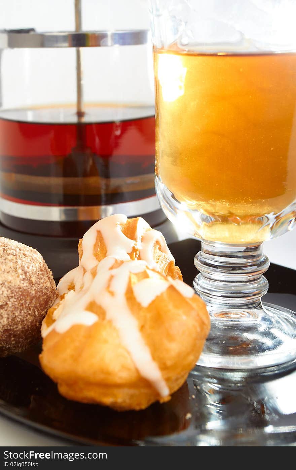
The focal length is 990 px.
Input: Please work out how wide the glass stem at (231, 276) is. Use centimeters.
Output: Approximately 2.9 cm
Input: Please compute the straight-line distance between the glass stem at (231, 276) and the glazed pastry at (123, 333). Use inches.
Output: Approximately 3.4 in
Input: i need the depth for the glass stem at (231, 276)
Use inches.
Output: Approximately 15.3 in
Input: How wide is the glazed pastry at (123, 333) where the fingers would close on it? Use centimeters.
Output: Approximately 5.4 cm
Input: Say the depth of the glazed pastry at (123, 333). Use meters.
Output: Approximately 0.313 m
